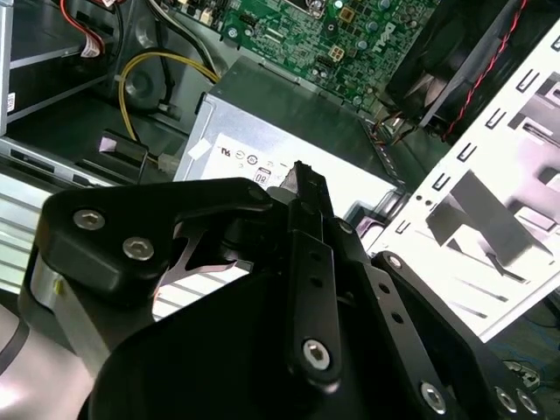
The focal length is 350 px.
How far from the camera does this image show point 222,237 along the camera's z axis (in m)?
0.111

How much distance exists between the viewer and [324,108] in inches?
12.24

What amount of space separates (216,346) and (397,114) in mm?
269

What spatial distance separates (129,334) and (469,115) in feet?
0.654

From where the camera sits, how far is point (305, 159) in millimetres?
218

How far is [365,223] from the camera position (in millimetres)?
229

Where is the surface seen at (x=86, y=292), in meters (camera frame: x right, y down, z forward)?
(-0.041, 0.018, 0.073)

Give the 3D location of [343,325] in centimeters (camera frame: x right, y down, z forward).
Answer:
(1.6, 3.0, 8.8)

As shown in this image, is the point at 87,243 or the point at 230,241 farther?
the point at 230,241

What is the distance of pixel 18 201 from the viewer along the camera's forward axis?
0.749ft

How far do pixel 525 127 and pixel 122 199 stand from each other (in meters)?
0.378

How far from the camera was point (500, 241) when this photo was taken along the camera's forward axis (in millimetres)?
291

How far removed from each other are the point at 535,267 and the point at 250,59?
11.93 inches

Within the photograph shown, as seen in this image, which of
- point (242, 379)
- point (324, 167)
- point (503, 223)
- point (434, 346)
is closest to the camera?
point (242, 379)

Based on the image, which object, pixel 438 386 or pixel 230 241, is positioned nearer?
pixel 438 386

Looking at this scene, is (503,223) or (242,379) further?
(503,223)

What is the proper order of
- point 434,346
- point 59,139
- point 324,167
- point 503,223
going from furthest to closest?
point 503,223, point 59,139, point 324,167, point 434,346

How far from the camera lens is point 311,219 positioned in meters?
0.118

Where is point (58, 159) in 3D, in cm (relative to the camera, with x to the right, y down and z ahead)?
(-14.0, -3.0, 21.7)

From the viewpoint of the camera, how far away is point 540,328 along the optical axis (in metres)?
1.678

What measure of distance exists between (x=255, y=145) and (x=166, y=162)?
108mm

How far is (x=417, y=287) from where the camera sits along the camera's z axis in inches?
4.35

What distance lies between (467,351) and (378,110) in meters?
0.264
